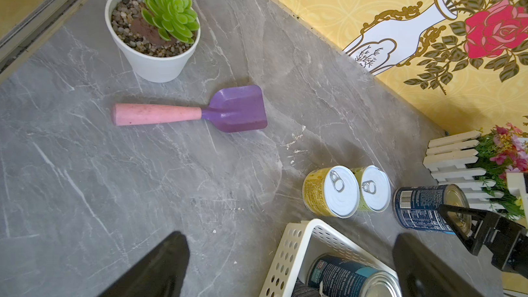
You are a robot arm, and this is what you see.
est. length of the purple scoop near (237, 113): 10 cm
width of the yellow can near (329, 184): 9 cm
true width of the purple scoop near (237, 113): 7 cm
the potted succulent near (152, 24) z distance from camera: 23 cm
